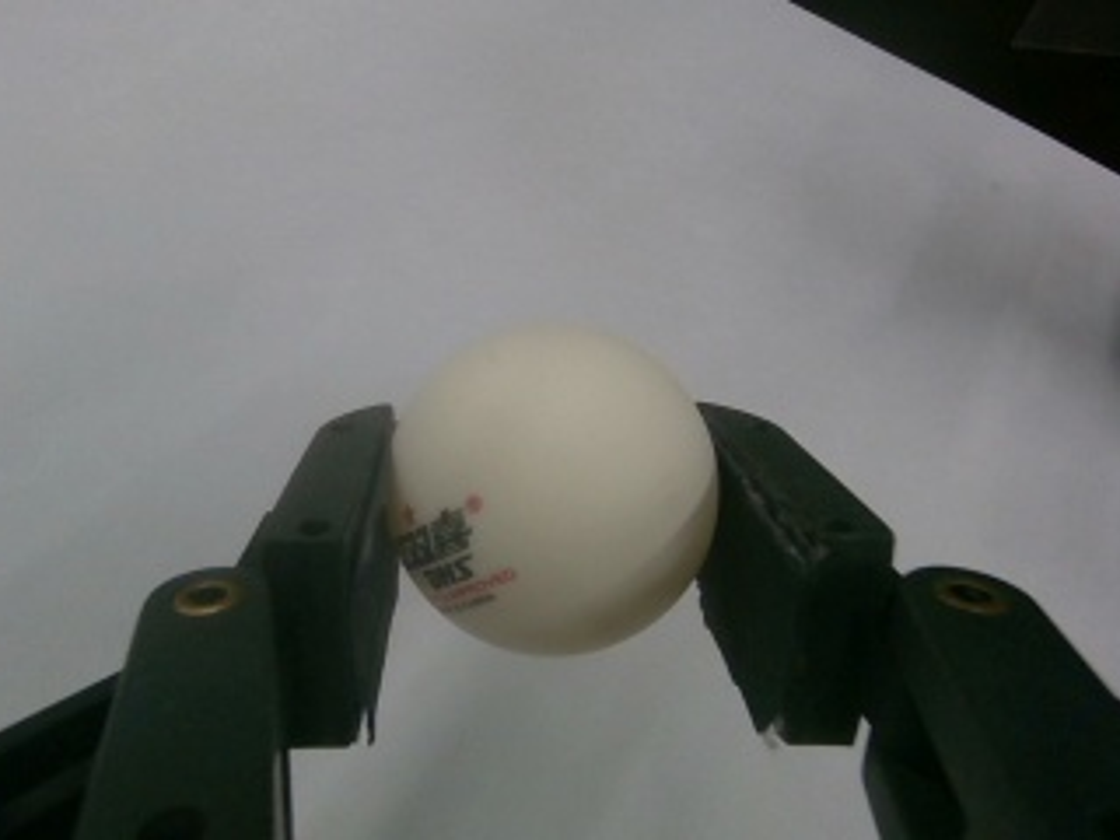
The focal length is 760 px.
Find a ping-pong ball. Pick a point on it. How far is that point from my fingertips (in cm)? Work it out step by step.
Where the fingertips would meet: pixel (534, 471), depth ≈ 11.4 cm
Ping-pong ball: pixel (554, 460), depth ≈ 7.0 cm
Ahead = object depth − fingertip depth = 7.0 − 11.4 = -4.4 cm
Right of the fingertips ≈ -0.2 cm
Down from the fingertips ≈ -0.4 cm
Straight-line distance = √(ahead² + right² + down²) = √((-4.4)² + (-0.2)² + (-0.4)²) = 4.4 cm
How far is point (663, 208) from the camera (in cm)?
29.2
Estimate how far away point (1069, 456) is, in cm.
26.5
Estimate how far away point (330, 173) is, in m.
0.262
